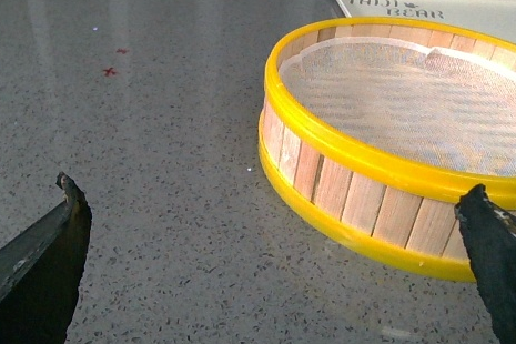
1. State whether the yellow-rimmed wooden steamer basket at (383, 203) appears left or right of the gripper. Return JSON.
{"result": "right"}
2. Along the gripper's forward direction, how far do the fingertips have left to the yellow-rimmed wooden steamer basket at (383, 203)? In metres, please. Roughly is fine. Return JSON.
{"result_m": 0.10}
